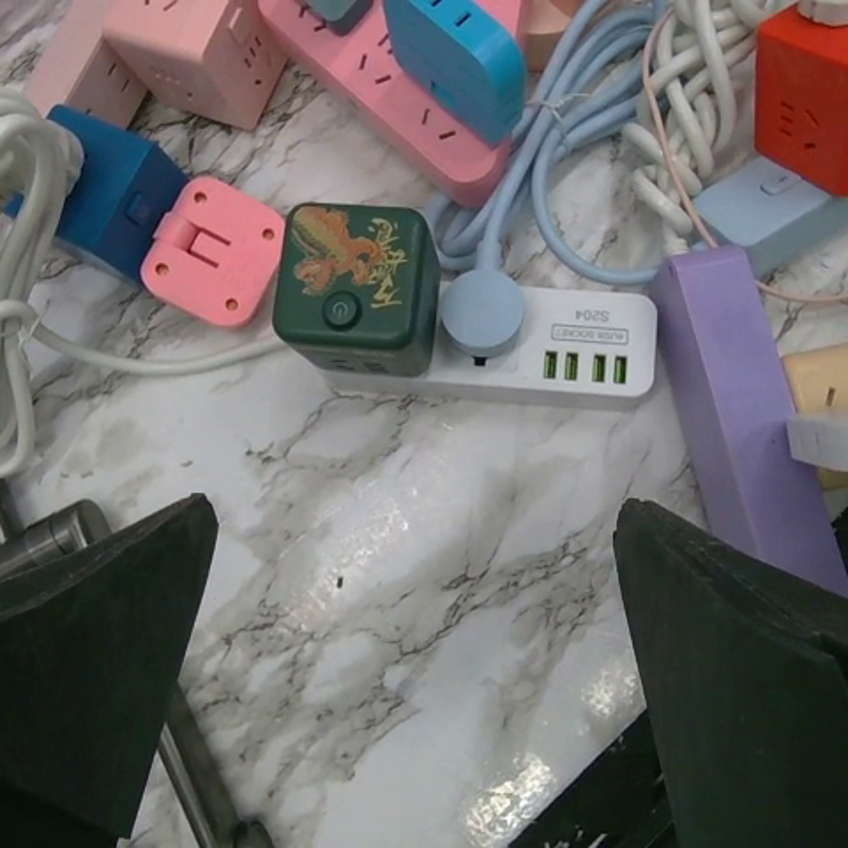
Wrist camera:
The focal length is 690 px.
Does the light blue round plug at (483, 301) need to move down or up in the image so that it reaches the purple power strip at (765, 507)? -> down
In relation to the light blue round plug at (483, 301), is the purple power strip at (765, 507) right or left in the image? -> right
In the direction the gripper is pointing, would moving 34 cm take the fingertips beyond the light blue round plug at (483, 301)? True or false? -> True
